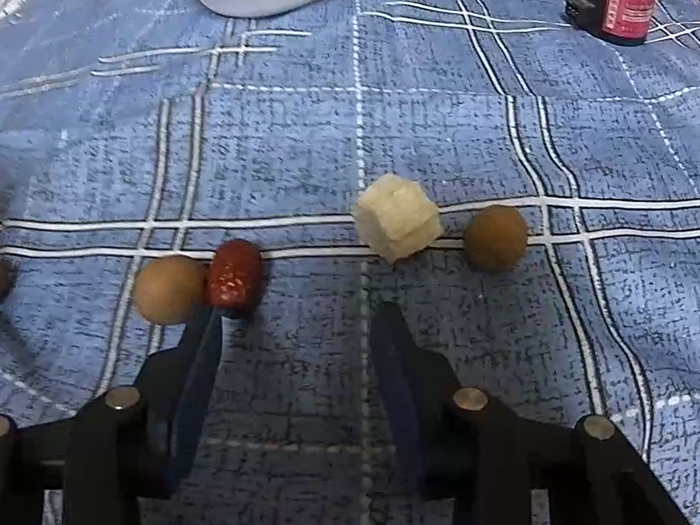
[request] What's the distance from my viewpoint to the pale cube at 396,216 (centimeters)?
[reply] The distance between the lens and the pale cube at 396,216 is 13 cm.
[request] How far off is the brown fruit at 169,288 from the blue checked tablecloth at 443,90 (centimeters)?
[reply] Going straight from the blue checked tablecloth at 443,90 to the brown fruit at 169,288 covers 14 cm.
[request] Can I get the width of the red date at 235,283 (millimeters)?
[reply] Side to side, the width of the red date at 235,283 is about 19 mm.
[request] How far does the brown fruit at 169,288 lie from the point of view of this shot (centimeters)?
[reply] Looking through the camera, the brown fruit at 169,288 is about 13 cm away.
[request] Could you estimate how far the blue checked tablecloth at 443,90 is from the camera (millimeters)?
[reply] The blue checked tablecloth at 443,90 has a depth from the camera of 188 mm.
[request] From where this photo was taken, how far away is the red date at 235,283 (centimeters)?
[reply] Along the camera's viewing axis, the red date at 235,283 is 14 cm out.
